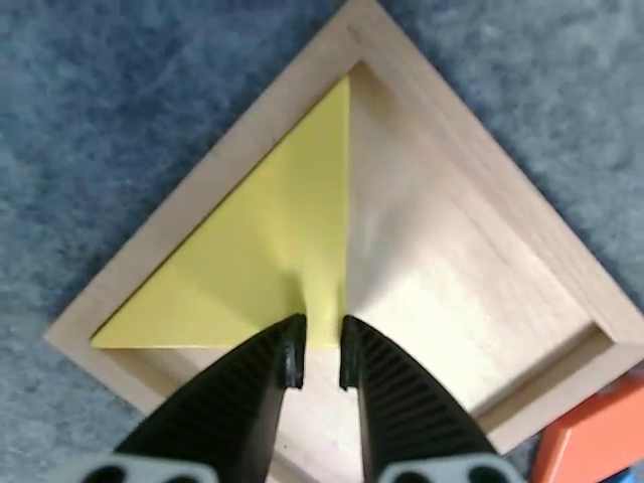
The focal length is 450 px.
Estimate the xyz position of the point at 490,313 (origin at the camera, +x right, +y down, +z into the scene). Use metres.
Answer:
(0.041, 0.019, 0.119)

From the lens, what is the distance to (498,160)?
0.10 metres

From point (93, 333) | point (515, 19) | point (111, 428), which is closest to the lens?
point (515, 19)

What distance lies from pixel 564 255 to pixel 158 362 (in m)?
0.11

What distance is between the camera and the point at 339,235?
10.4 cm

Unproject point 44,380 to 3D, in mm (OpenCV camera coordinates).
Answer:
(-84, 41, 133)

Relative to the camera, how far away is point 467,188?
105mm

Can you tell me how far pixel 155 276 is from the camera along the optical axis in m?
0.11

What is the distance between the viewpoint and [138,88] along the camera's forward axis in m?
0.10

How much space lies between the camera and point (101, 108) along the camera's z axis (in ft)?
0.33

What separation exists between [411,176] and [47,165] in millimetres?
85

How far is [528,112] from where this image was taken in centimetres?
10.0

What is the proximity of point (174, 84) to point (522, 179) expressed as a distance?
79mm

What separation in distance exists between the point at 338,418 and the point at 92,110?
104 mm

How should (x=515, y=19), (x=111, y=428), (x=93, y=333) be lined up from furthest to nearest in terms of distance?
(x=111, y=428) > (x=93, y=333) > (x=515, y=19)

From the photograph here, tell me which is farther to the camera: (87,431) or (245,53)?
(87,431)

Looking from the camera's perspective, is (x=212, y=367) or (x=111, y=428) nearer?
(x=212, y=367)

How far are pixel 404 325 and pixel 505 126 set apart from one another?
0.185 feet

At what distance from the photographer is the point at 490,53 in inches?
3.76

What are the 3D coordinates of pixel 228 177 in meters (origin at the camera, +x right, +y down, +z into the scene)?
(-0.023, -0.014, 0.100)

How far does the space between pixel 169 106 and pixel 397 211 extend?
0.188 feet

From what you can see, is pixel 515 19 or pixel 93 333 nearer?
pixel 515 19

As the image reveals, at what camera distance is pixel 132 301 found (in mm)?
114
